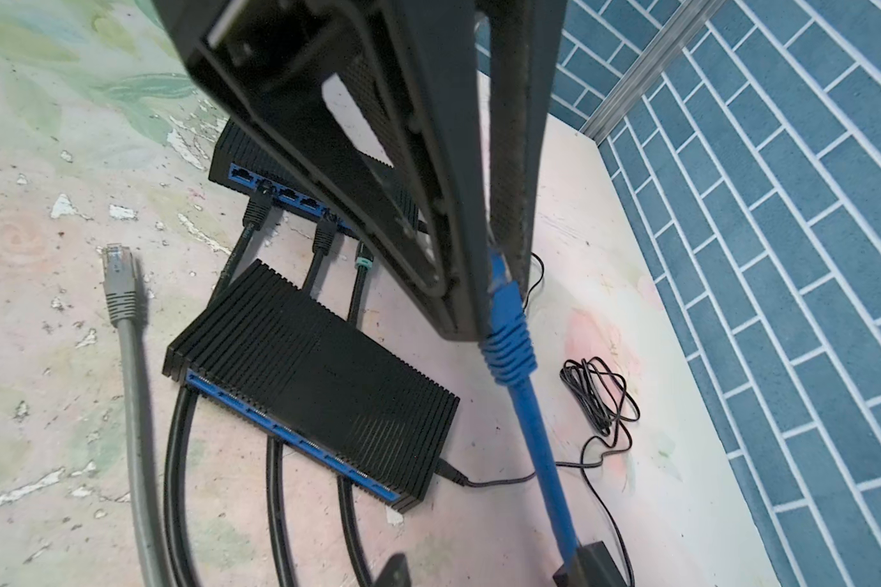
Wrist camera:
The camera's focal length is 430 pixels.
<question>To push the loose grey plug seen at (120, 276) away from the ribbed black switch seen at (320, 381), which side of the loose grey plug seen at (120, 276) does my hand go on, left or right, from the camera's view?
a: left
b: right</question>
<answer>b</answer>
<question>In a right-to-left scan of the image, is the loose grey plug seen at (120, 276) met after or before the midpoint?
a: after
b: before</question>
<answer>a</answer>
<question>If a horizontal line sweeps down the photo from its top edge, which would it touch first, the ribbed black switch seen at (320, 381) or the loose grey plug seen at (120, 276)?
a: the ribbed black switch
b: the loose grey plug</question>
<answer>b</answer>
